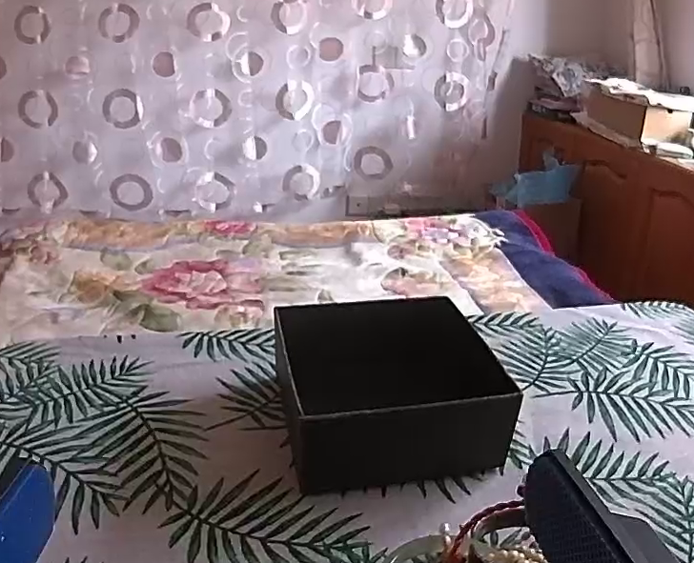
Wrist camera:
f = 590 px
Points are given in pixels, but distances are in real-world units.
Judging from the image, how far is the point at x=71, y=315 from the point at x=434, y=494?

about 0.92 m

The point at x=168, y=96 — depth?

about 1.99 m

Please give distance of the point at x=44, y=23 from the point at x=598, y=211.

about 2.08 m

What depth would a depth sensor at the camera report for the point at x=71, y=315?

about 1.03 m

